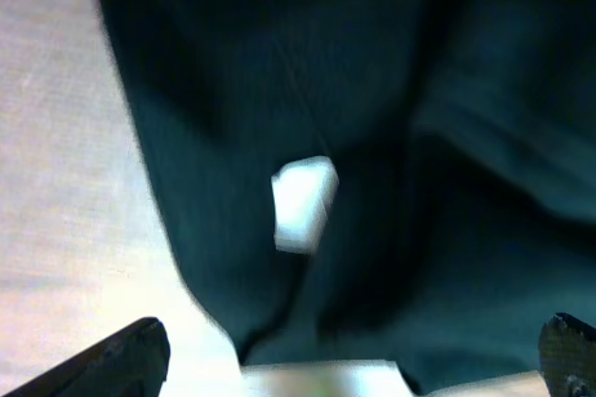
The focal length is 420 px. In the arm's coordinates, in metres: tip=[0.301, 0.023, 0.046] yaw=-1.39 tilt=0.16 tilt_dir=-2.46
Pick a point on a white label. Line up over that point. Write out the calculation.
White label: at (305, 203)
Spot straight below the gripper: (340, 214)
Error right in the picture: about -0.012 m
Error up in the picture: about -0.004 m
Picture right, in the arm's axes = (cos(yaw), sin(yaw)) = (cos(-1.39), sin(-1.39)) = (0.180, -0.984)
Picture up, in the arm's axes = (-sin(yaw), cos(yaw)) = (0.984, 0.180)
Move = error right * picture right + error up * picture up = -0.012 * (0.180, -0.984) + (-0.004) * (0.984, 0.180) = (-0.006, 0.011) m
Target = tip + move = (0.301, 0.023) + (-0.006, 0.011) = (0.295, 0.034) m
Length of the move = sqrt((-0.006)^2 + 0.011^2) = 0.013 m
Lined up already (within 0.02 m)? 0.013 < 0.02, so yes
